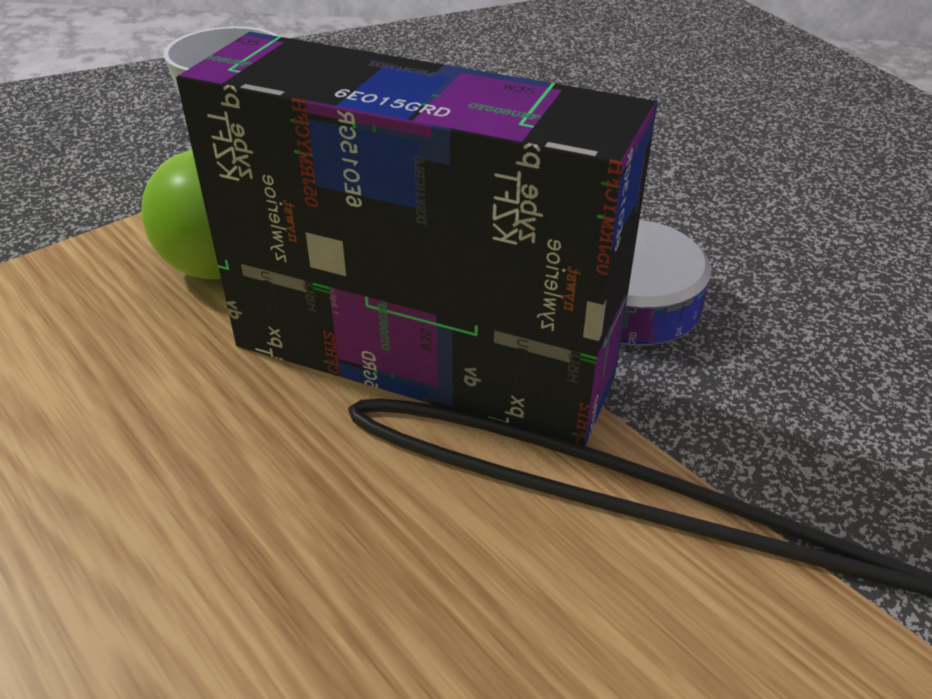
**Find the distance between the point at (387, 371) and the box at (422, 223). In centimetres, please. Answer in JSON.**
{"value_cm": 9.8}

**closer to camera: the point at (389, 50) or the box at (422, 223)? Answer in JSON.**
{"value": "box at (422, 223)"}

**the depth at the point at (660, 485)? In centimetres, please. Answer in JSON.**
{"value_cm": 40.4}

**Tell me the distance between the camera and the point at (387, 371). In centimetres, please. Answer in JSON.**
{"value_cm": 44.6}

